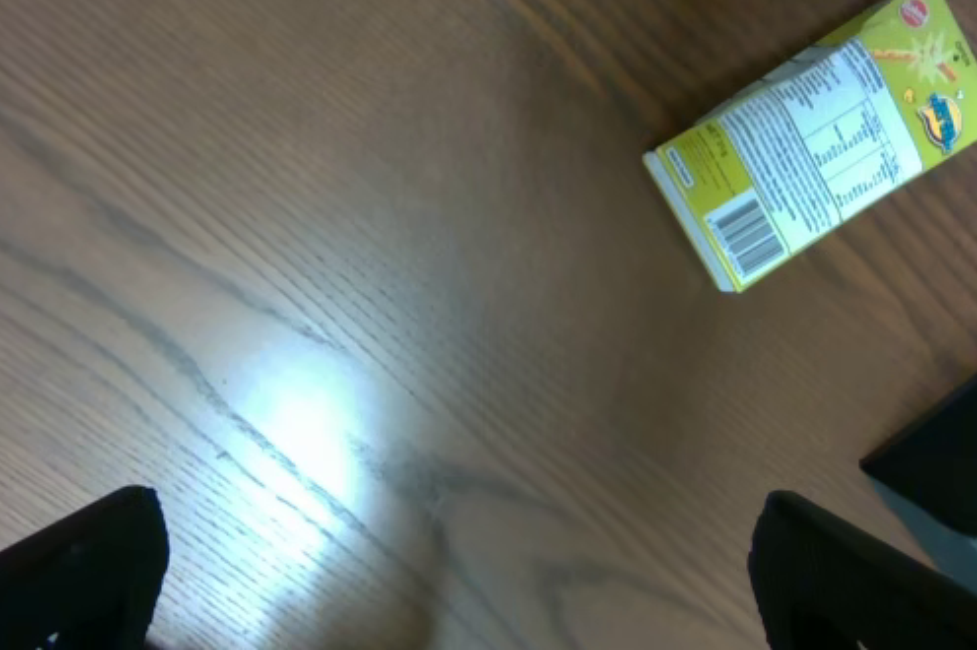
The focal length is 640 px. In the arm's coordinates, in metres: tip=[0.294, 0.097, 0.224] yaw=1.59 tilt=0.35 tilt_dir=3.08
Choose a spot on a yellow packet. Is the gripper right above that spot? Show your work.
Yellow packet: pixel (875, 105)
Where the gripper would land: (436, 310)
Offset right in the image ≈ 0.197 m
Offset up in the image ≈ 0.101 m
Image right, in the arm's axes = (cos(yaw), sin(yaw)) = (cos(1.59), sin(1.59)) = (-0.019, 1.000)
Image up, in the arm's axes = (-sin(yaw), cos(yaw)) = (-1.000, -0.019)
Move = offset right × image right + offset up × image up = 0.197 × (-0.019, 1.000) + 0.101 × (-1.000, -0.019) = (-0.105, 0.195) m
Goal = tip + move = (0.294, 0.097) + (-0.105, 0.195) = (0.189, 0.292) m
Length of the move = √((-0.105)² + 0.195²) = 0.221 m
Lined up (within 0.02 m)? 0.221 ≥ 0.02, so no
